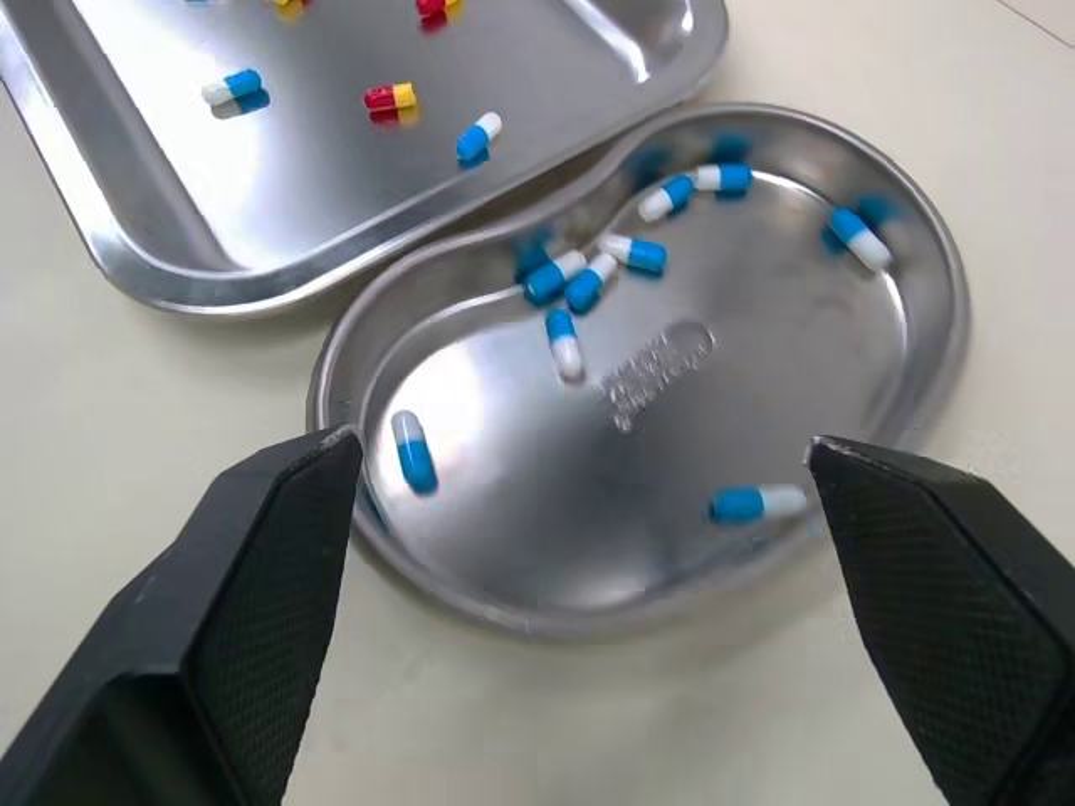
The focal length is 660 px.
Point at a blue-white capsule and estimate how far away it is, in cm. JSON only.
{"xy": [415, 460], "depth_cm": 16.7}
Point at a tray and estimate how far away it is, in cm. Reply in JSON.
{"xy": [565, 528], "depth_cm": 16.6}
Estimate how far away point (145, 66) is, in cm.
24.0
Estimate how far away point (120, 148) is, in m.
0.215
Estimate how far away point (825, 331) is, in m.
0.189
